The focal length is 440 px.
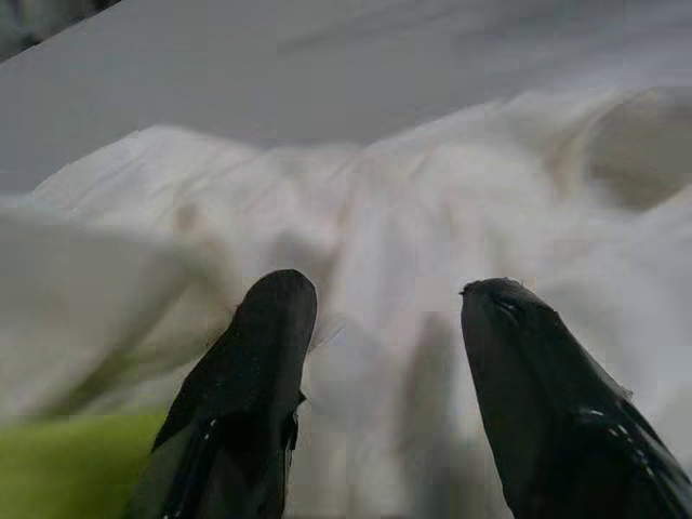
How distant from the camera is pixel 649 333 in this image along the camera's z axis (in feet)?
0.407

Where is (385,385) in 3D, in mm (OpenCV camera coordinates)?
(9, 33, 114)

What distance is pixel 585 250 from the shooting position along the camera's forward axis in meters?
0.146

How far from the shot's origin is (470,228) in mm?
157

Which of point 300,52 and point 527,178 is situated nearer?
point 527,178

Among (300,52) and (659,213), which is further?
(300,52)

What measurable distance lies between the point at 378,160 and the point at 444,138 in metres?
0.035

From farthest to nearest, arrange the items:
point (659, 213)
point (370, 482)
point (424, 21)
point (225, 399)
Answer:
point (424, 21) > point (659, 213) > point (370, 482) > point (225, 399)

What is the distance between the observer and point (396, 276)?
138 millimetres

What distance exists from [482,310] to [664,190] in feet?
0.380

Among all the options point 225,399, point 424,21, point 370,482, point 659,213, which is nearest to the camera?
point 225,399

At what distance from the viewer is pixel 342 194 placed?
176 mm

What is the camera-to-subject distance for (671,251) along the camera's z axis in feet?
0.458

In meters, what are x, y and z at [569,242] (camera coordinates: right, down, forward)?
(0.076, -0.006, 0.150)

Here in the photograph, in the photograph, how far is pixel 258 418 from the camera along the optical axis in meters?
0.062

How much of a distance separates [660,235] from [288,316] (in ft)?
0.436

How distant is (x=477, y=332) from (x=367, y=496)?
4.5 centimetres

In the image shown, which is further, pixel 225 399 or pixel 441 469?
pixel 441 469

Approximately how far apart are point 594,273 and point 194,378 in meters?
0.126

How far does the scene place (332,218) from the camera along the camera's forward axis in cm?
15.8

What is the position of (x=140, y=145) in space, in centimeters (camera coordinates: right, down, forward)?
(-13.7, -7.5, 28.3)

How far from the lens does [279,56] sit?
1.085ft

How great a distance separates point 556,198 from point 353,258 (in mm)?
87
